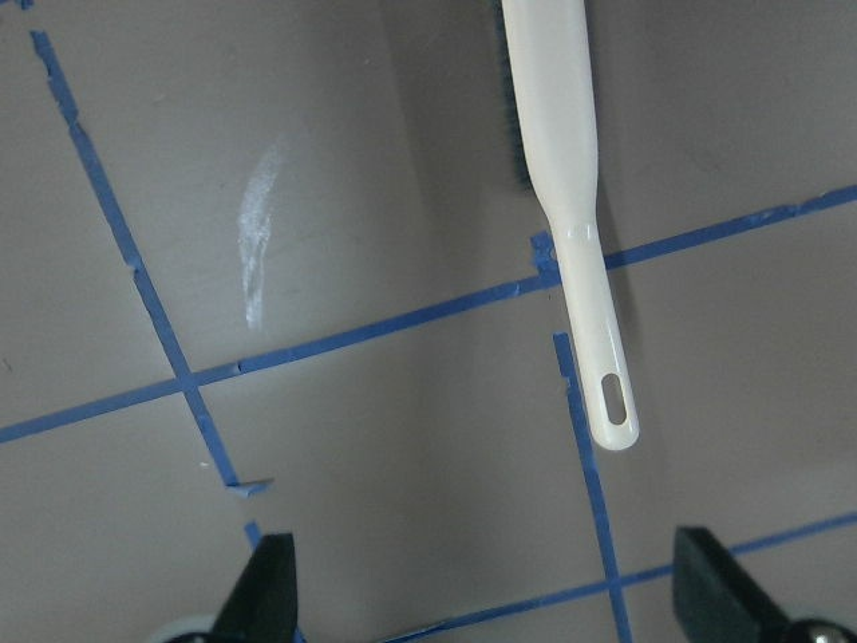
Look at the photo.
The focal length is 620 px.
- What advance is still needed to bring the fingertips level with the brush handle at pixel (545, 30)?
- 15.8 cm
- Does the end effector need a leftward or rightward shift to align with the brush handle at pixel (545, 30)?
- right
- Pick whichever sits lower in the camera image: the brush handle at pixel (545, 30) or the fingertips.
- the fingertips
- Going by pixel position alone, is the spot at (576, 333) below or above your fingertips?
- above
